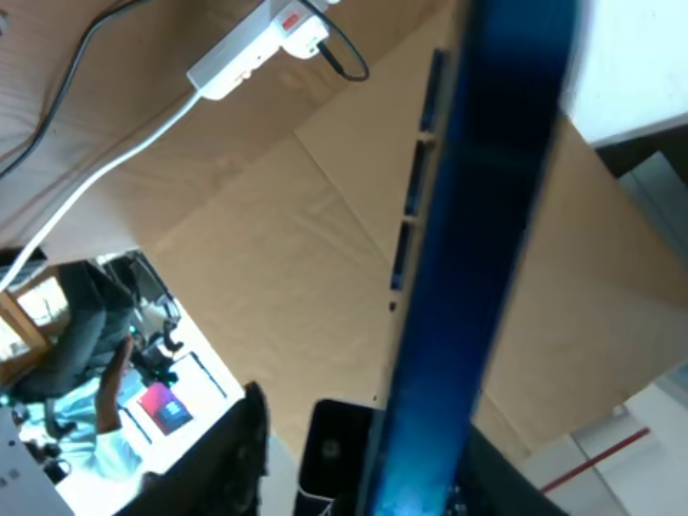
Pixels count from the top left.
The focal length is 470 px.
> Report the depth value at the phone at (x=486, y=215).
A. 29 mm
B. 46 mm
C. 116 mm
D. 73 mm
B
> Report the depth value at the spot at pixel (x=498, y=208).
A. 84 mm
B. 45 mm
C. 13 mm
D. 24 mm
B
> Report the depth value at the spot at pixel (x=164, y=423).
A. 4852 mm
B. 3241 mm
B
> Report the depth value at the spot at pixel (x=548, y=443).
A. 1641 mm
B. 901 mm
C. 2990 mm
B
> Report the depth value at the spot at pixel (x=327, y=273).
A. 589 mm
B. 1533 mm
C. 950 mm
C
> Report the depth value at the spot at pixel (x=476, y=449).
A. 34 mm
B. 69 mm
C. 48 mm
B
